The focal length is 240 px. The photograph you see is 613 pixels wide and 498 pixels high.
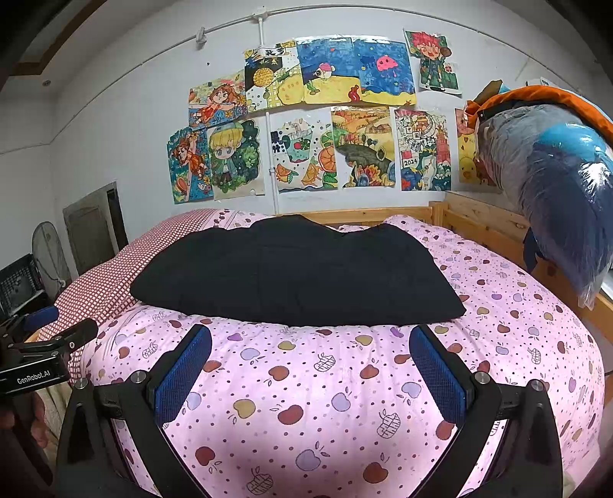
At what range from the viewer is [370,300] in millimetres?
287

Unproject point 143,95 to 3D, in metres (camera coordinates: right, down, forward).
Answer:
(-0.920, -0.914, 0.836)

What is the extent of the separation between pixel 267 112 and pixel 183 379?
1.05 meters

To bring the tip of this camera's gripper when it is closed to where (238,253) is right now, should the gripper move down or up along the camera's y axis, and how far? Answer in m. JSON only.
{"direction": "up", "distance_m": 0.045}

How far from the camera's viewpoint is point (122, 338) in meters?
0.23

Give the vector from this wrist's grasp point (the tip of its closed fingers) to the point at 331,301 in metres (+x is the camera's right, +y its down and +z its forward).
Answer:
(0.028, 0.017, 0.162)

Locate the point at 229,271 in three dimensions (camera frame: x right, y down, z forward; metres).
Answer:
(-0.111, 0.018, 0.324)

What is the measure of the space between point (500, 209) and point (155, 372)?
79.9 centimetres

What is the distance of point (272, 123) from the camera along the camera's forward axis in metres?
0.89

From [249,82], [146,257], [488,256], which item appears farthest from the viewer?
[249,82]

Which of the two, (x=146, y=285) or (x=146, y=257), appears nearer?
(x=146, y=285)

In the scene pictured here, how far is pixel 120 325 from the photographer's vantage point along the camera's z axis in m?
0.26

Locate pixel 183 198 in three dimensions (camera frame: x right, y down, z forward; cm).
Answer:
(-62.3, -30.2, 104.0)

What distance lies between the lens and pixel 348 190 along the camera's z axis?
3.174 ft

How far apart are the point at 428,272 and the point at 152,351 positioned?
0.38 meters

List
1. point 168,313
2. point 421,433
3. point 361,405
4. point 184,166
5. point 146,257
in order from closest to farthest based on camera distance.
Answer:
point 421,433 < point 361,405 < point 168,313 < point 146,257 < point 184,166

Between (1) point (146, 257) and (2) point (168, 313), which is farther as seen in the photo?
(1) point (146, 257)

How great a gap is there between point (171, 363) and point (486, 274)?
0.47 meters

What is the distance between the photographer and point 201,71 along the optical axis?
797 millimetres

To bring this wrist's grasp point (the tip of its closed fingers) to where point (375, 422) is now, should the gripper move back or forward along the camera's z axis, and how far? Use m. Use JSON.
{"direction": "forward", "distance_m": 0.023}

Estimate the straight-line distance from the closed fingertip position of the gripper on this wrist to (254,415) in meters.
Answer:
0.11

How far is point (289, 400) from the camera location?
0.570 feet

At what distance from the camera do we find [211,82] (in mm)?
821

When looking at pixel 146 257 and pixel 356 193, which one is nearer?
pixel 146 257

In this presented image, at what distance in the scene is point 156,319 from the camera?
0.29m

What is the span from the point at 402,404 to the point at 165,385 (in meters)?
0.18

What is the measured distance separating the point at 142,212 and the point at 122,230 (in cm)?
22.5
